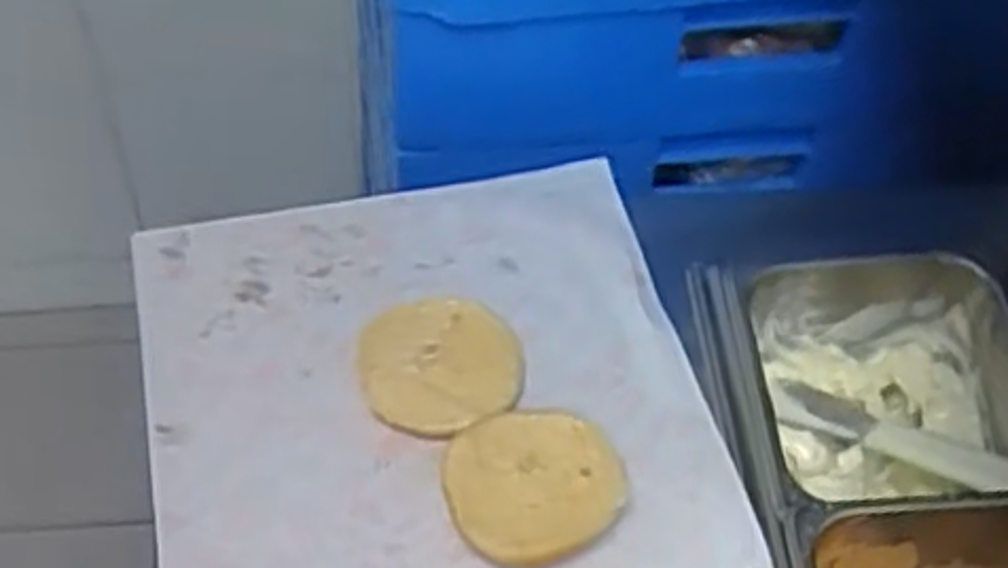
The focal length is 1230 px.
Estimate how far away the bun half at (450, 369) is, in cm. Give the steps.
Edges: (356, 369), (525, 369)
Physical span ≈ 9.5 cm
Span in the image = 525 - 356 = 169 px
Distance from the camera = focal length · physical span / span in the image = 1230 · 9.5 / 169 = 69.1 cm
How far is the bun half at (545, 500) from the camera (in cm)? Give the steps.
Edges: (442, 488), (629, 488)
Physical span ≈ 9.7 cm
Span in the image = 629 - 442 = 187 px
Distance from the camera = focal length · physical span / span in the image = 1230 · 9.7 / 187 = 63.8 cm
